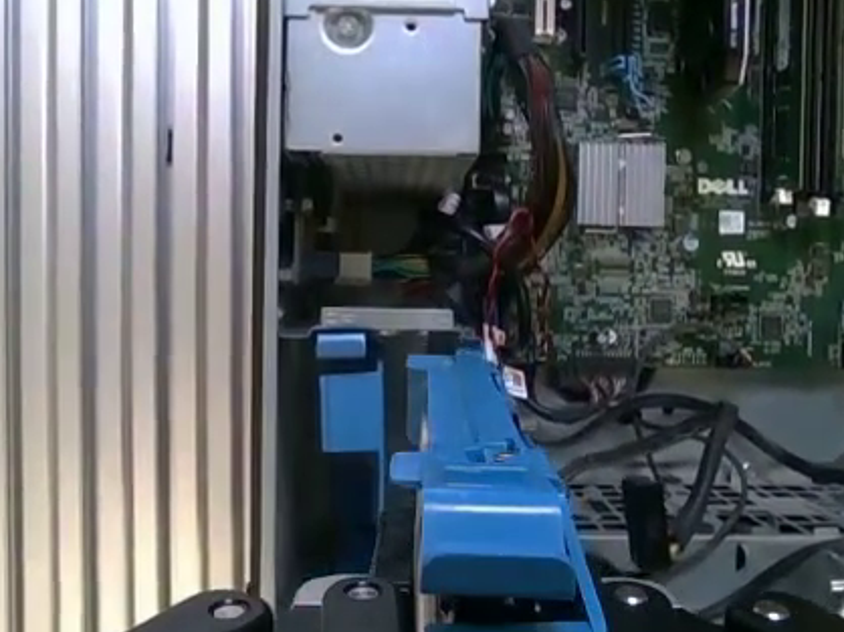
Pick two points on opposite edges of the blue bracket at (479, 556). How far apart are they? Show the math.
Physical span ≈ 2.2 cm
Edges: (418, 566), (578, 541)
Span in pixels = sqrt((578 - 418)^2 + (566 - 541)^2) = 162 px
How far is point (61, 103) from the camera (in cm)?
43.0
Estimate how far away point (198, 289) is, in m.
0.43
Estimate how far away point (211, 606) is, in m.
0.11
